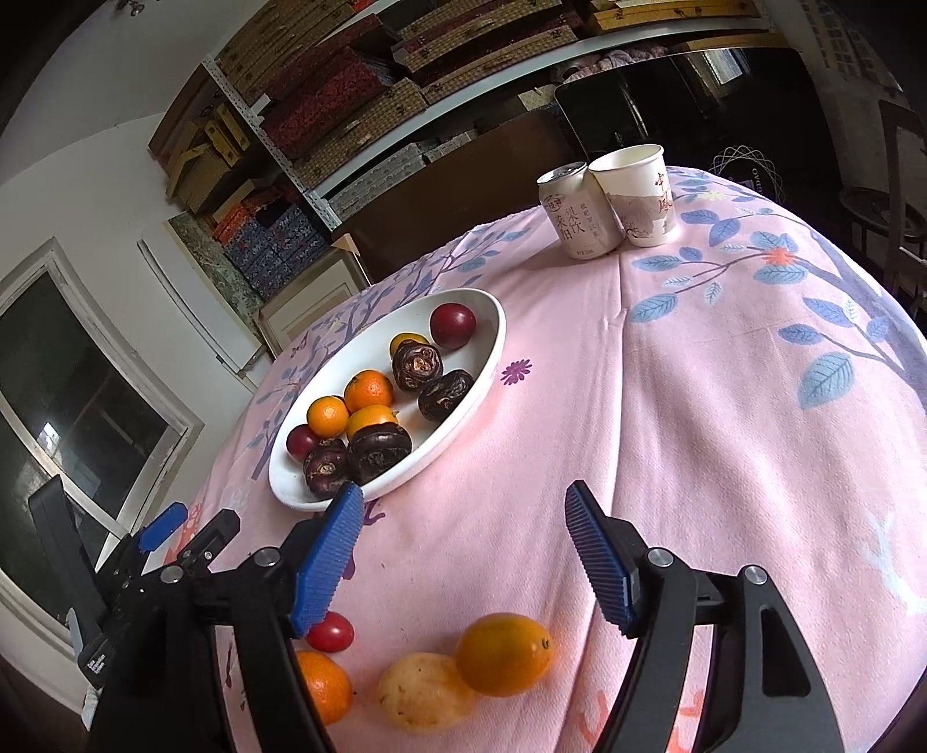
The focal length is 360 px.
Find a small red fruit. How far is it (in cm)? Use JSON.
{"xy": [452, 322], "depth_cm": 30.0}
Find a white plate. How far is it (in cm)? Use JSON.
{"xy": [368, 351], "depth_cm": 40.0}
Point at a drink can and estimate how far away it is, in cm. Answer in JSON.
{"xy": [574, 202], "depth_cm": 28.1}
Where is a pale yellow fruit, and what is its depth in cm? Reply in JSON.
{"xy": [423, 691], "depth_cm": 10.4}
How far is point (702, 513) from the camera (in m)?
0.12
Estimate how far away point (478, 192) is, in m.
1.02
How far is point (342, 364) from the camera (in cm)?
39.9
